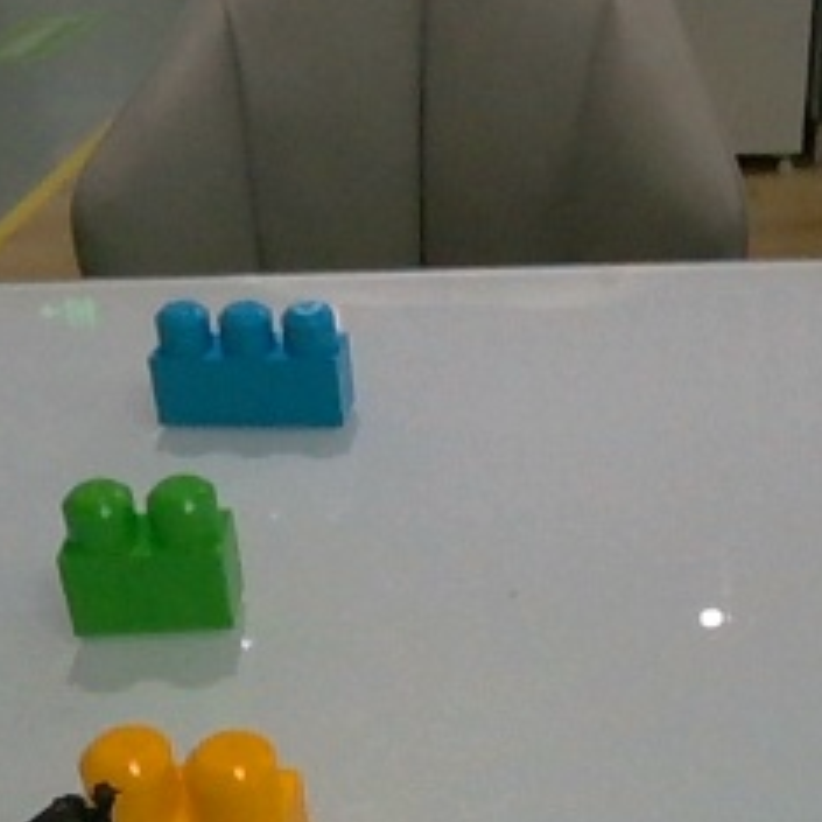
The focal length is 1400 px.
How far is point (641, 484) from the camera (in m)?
0.653
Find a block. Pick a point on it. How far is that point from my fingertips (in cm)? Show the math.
Where the fingertips would meet: pixel (642, 773), depth ≈ 10.2 cm
Block: pixel (246, 372), depth ≈ 68.8 cm
Forward = object depth − fingertip depth = 68.8 − 10.2 = 58.6 cm
Right of the fingertips ≈ -14.3 cm
Down from the fingertips ≈ -7.4 cm
Distance = √(forward² + right² + down²) = √(58.6² + (-14.3)² + (-7.4)²) = 60.8 cm
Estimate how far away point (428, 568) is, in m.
0.595
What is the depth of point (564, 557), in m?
0.599
